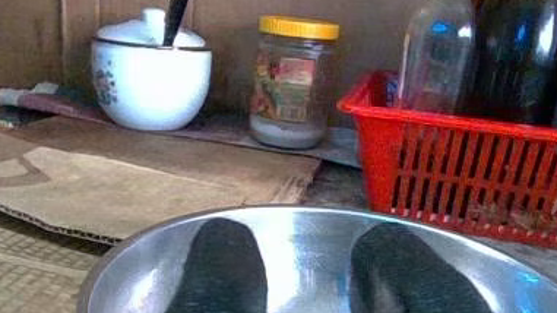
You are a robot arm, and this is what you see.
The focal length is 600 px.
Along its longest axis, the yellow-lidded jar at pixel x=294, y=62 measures 113 millimeters.
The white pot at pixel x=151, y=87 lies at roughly 537 millimeters from the camera.
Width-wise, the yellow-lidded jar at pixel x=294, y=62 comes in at 74 millimeters.
